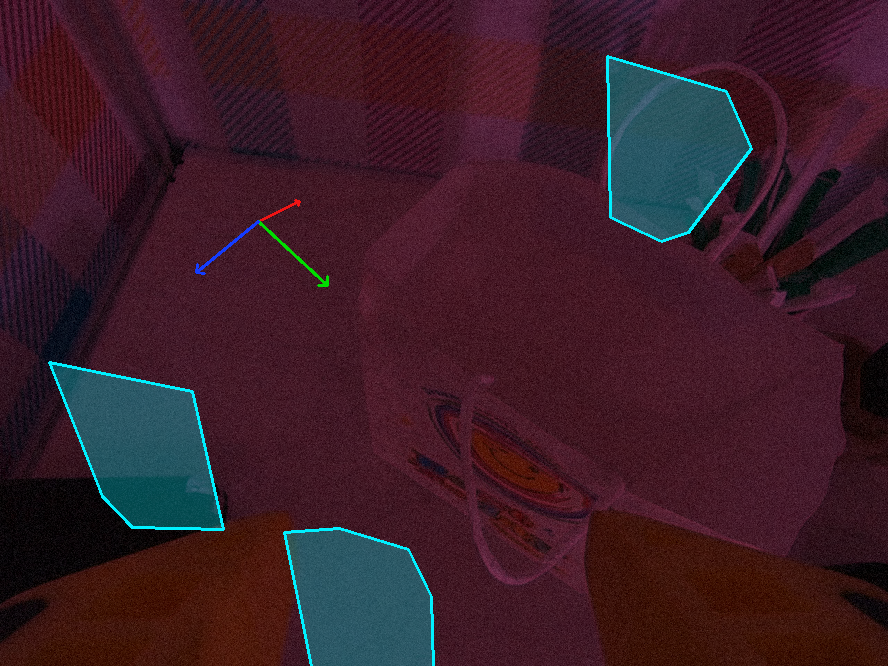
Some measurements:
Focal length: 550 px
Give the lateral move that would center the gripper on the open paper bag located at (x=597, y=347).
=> 11.3 cm right
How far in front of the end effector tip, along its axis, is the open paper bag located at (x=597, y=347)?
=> 27.2 cm
